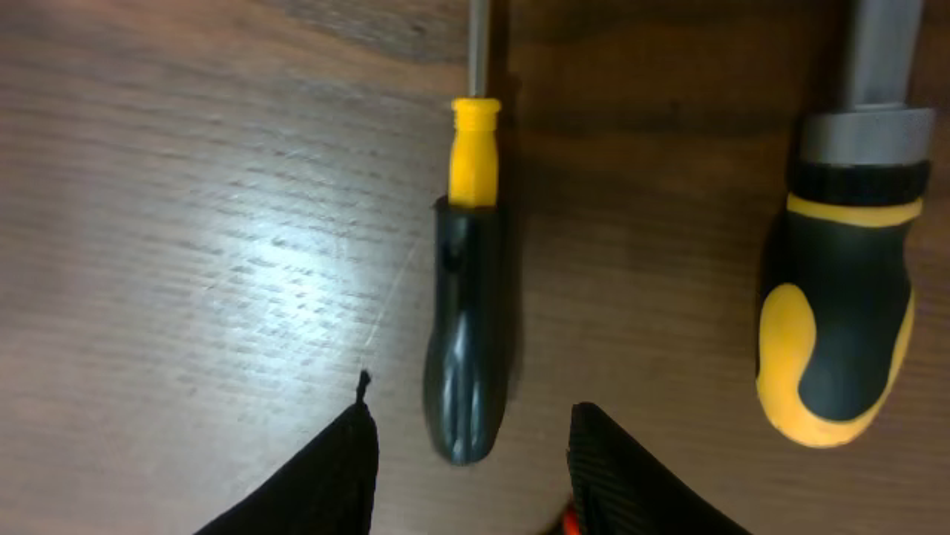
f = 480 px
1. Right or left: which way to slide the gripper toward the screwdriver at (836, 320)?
right
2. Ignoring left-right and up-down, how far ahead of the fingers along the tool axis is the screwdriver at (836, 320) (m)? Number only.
0.021
